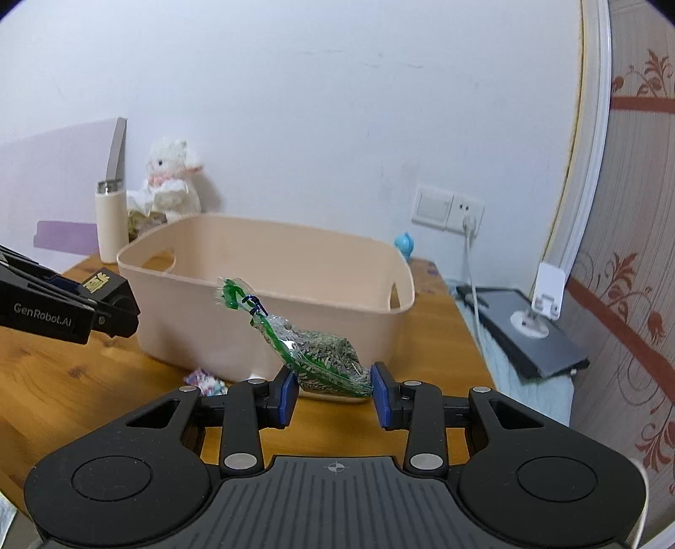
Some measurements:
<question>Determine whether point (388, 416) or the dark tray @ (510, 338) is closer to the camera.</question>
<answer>point (388, 416)</answer>
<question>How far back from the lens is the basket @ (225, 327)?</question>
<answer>approx. 263 millimetres</answer>
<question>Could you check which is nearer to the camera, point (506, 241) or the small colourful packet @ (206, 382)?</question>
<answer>the small colourful packet @ (206, 382)</answer>
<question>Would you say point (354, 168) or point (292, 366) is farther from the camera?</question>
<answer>point (354, 168)</answer>
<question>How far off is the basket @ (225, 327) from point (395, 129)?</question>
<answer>approx. 606 millimetres</answer>
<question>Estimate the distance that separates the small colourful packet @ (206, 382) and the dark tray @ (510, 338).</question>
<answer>approx. 559 millimetres</answer>
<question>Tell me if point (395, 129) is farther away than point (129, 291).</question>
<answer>yes</answer>
